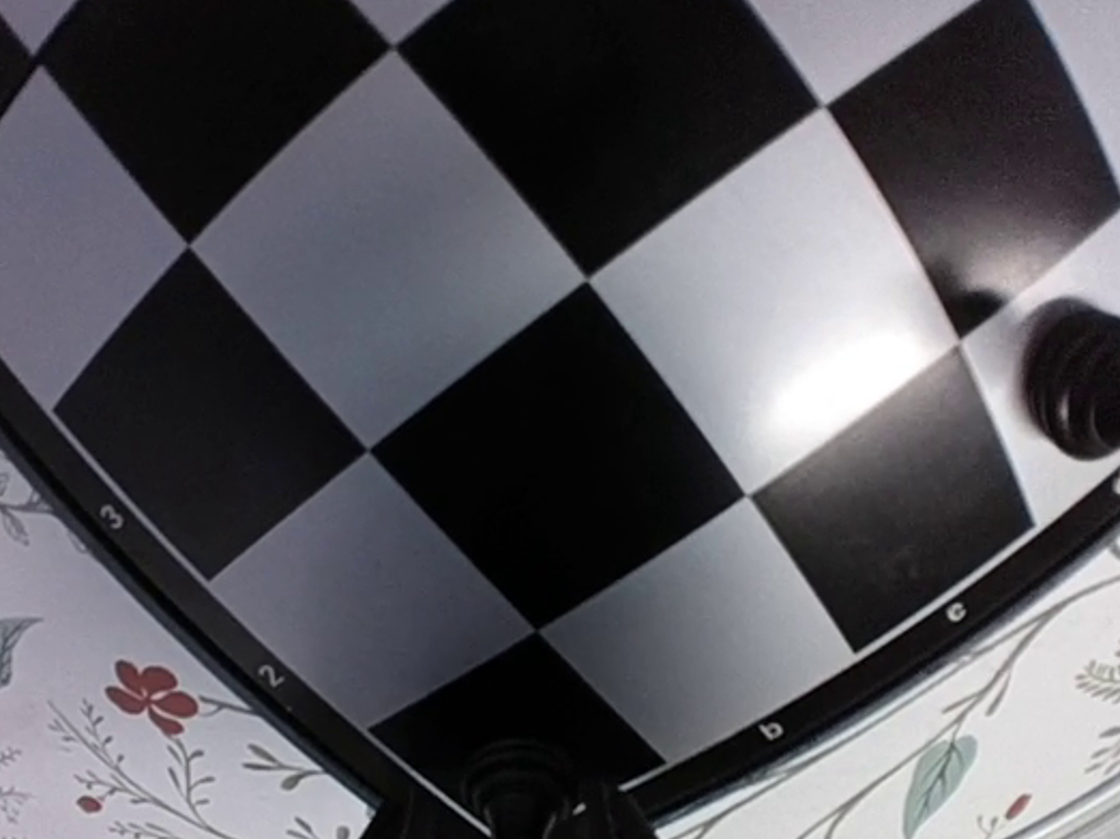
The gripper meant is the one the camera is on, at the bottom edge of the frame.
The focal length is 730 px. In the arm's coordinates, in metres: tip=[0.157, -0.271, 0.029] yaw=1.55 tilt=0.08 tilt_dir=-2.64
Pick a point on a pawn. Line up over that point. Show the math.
Pawn: pixel (1097, 395)
Where the gripper would land: (509, 819)
Gap right in the picture ≈ 0.069 m
Gap up in the picture ≈ 0.063 m
Picture right, in the arm's axes = (cos(yaw), sin(yaw)) = (cos(1.55), sin(1.55)) = (0.021, 1.000)
Picture up, in the arm's axes = (-sin(yaw), cos(yaw)) = (-1.000, 0.021)
Move = gap right × picture right + gap up × picture up = 0.069 × (0.021, 1.000) + 0.063 × (-1.000, 0.021) = (-0.062, 0.070) m
New position = tip + move = (0.157, -0.271) + (-0.062, 0.070) = (0.095, -0.201) m
Distance to move = √((-0.062)² + 0.070²) = 0.094 m
Already lined up (within 0.02 m)? 0.094 ≥ 0.02, so no
